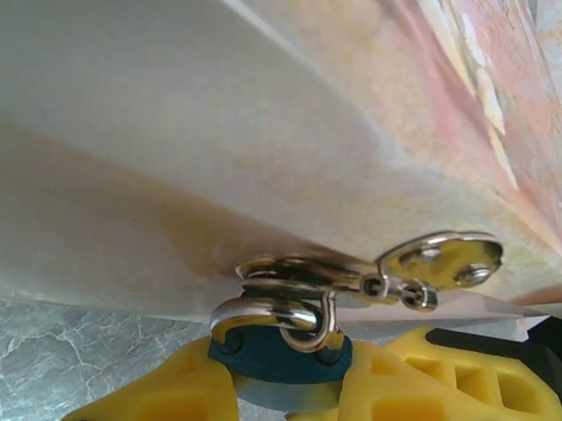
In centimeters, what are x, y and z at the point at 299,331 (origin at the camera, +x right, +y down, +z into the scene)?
(0.3, 1.9, 7.6)

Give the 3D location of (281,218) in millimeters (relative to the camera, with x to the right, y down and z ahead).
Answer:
(0, 1, 64)

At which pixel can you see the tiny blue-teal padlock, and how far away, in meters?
[279,362], 0.079 meters

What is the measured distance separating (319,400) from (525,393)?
0.070 meters

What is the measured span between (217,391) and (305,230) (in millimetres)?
30

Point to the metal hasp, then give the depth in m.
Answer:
[437, 261], 0.072 m

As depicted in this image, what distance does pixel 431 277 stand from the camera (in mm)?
77

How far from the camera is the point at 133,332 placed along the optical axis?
0.175 meters

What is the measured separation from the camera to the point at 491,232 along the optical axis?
6.7 cm

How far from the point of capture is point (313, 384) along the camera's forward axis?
78mm

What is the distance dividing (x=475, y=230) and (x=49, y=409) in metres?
0.149

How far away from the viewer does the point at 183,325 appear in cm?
19.1

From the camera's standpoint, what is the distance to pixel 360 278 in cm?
7.6

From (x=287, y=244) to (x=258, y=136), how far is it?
0.026 meters

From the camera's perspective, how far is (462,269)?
0.074 m

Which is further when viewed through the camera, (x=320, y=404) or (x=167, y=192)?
(x=320, y=404)

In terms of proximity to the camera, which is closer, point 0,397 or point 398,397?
point 398,397

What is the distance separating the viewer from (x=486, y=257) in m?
0.072

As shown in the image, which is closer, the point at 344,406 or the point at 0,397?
the point at 344,406
